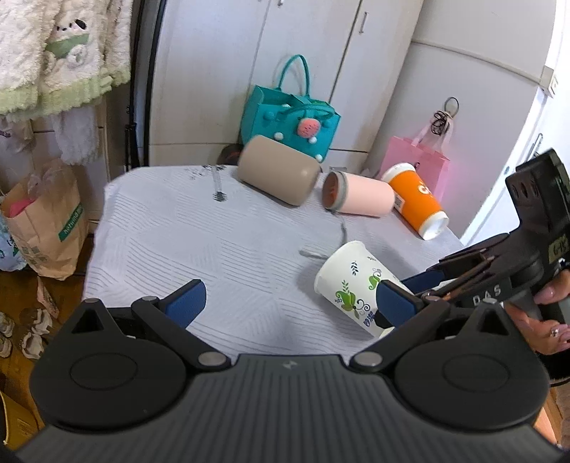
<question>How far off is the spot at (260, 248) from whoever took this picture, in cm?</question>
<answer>Its depth is about 30.4 centimetres.</answer>
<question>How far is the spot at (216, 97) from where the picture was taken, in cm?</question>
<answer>About 81.1 centimetres from the camera.</answer>
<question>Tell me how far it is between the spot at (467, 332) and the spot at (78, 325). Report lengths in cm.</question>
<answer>My estimate is 12.5 centimetres.</answer>
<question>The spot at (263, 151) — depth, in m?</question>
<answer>Roughly 0.362 metres from the viewpoint.</answer>
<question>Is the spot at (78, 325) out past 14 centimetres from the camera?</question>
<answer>no</answer>
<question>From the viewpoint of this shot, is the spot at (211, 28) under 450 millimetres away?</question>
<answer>no</answer>
